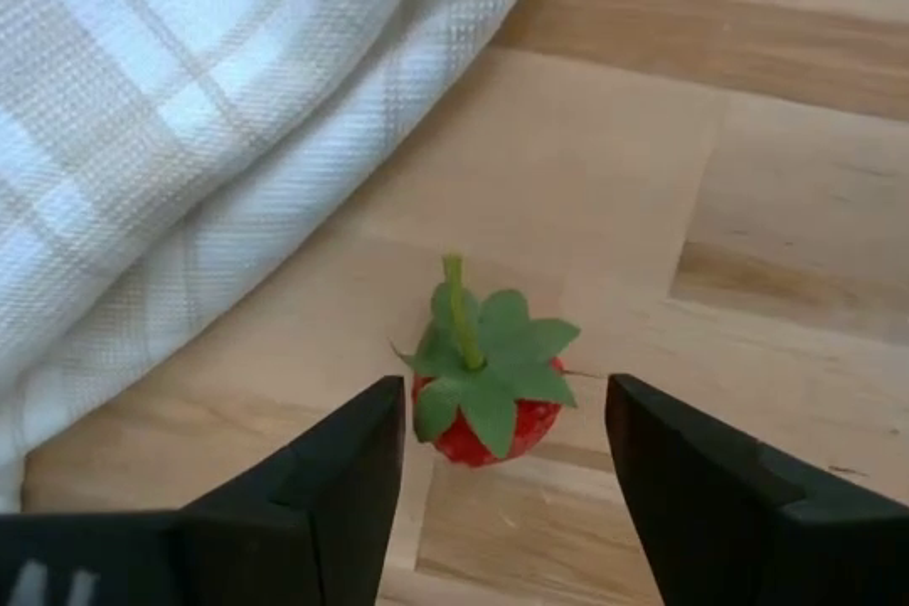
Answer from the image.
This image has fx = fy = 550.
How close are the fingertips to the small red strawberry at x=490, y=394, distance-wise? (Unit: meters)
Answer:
0.011 m.
